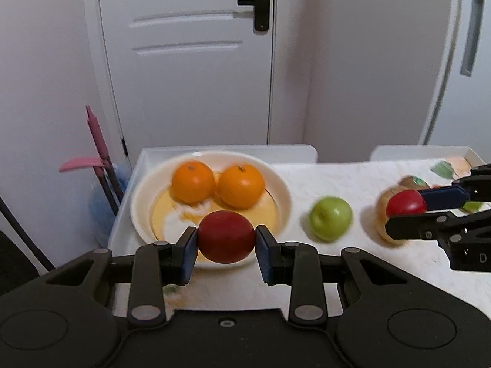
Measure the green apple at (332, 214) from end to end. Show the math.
Physical size ≈ 5.3 cm
Opposite edges: (314, 233), (346, 201)
Size in the image = √((346 - 314)² + (233 - 201)²) = 45 px
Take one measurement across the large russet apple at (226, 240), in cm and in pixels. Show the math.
Physical size ≈ 2.9 cm
Opposite edges: (226, 210), (226, 263)
Size in the image = 263 - 210 = 53 px
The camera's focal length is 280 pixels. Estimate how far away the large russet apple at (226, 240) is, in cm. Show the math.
Distance from the camera = focal length · physical size / size in the image = 280 · 2.9 / 53 = 15.3 cm
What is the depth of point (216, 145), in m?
1.439
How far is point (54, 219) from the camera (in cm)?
82.4
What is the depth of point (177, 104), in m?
1.289
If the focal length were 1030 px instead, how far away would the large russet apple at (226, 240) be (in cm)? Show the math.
Distance from the camera = focal length · physical size / size in the image = 1030 · 2.9 / 53 = 56.4 cm
